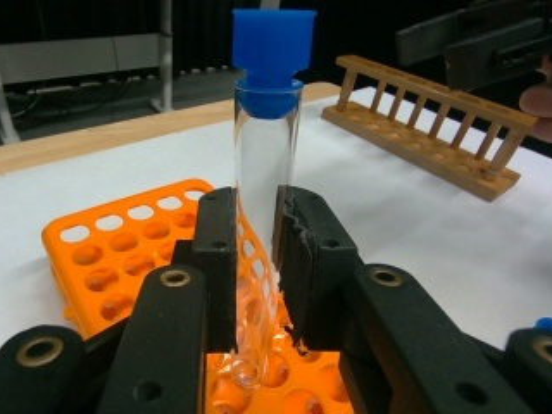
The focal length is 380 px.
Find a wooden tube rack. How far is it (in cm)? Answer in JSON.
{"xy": [482, 176], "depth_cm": 40.9}
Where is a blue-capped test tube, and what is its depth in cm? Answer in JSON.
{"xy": [271, 31], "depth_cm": 6.5}
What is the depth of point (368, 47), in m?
1.22
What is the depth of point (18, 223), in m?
0.31
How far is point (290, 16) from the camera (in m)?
0.06
